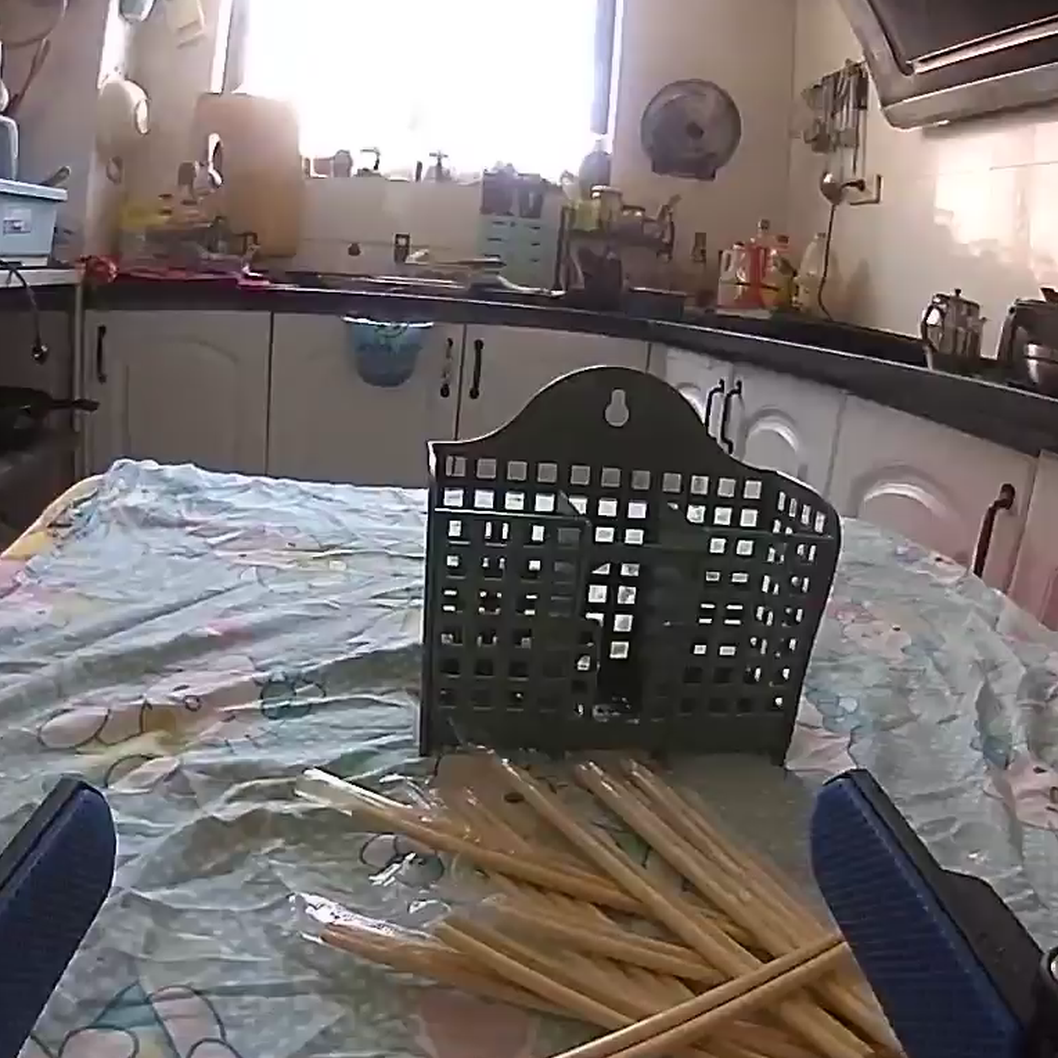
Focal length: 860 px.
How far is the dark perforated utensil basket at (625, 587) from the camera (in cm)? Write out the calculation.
Actual size ≈ 17.4 cm
Opposite edges: (627, 747), (636, 369)
Size in the image = √((636 - 627)² + (747 - 369)²) = 378 px
Depth = focal length · actual size / size in the image = 860 · 17.4 / 378 = 39.6 cm
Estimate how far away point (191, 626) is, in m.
0.455
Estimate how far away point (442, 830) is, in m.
0.290
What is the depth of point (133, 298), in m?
1.687
